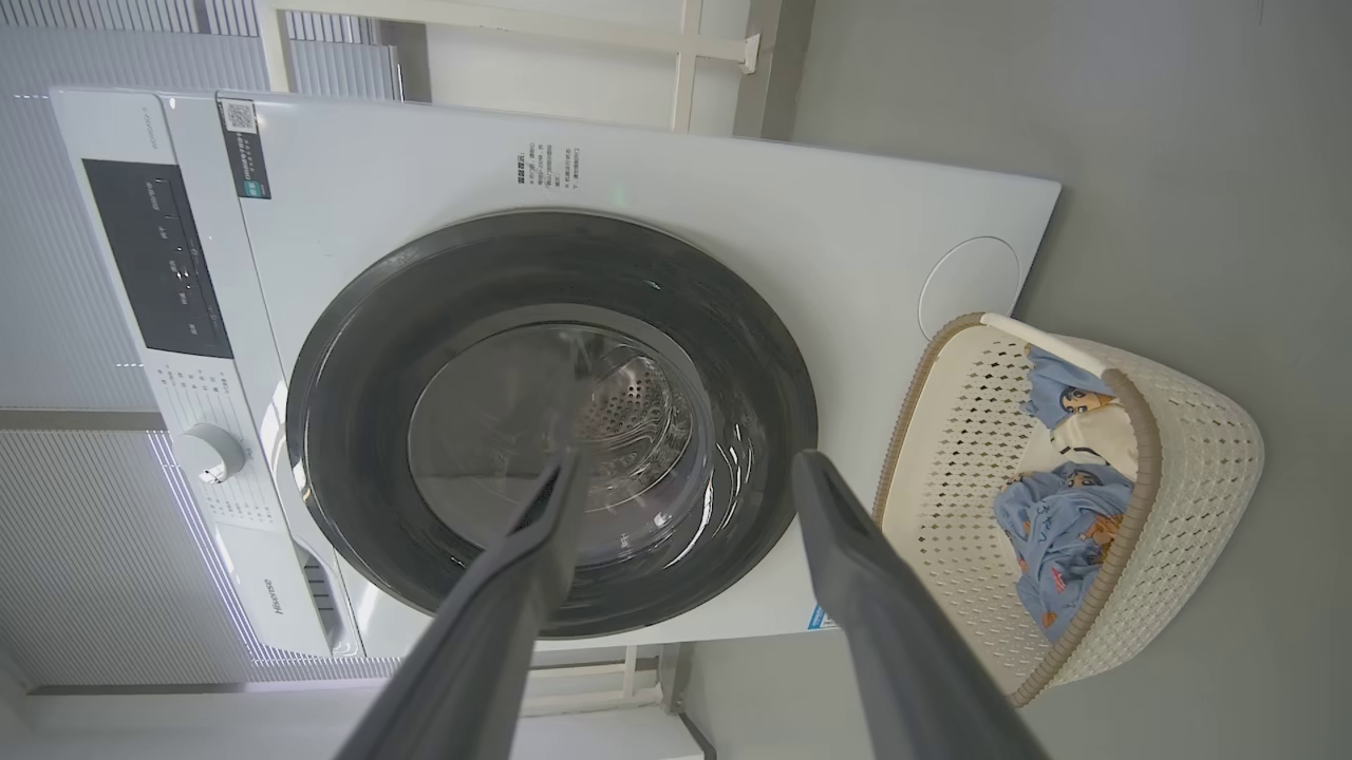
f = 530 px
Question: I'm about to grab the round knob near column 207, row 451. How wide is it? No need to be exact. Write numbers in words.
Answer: five centimetres

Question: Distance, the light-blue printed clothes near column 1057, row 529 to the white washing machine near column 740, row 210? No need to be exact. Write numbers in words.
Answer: thirty-five centimetres

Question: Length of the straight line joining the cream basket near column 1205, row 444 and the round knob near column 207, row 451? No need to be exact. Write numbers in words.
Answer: seventy-two centimetres

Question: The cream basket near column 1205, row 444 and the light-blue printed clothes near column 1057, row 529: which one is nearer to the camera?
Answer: the cream basket

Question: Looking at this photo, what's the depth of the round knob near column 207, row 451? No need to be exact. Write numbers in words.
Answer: forty-three centimetres

